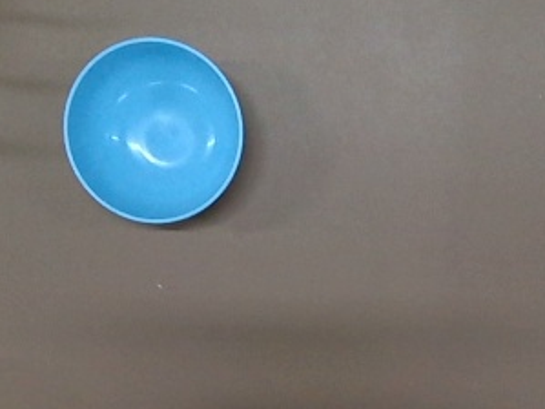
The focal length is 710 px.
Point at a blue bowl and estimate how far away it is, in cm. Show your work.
Pixel: (154, 130)
Edge pixels: (87, 63), (220, 196)
Apparent span = sqrt((220 - 87)^2 + (196 - 63)^2) = 188 px
Physical span ≈ 13.5 cm
Distance = focal length * physical span / apparent span = 710 * 13.5 / 188 = 51.0 cm
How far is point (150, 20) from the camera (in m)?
0.555
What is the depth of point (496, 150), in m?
0.564
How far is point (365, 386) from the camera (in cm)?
60.3
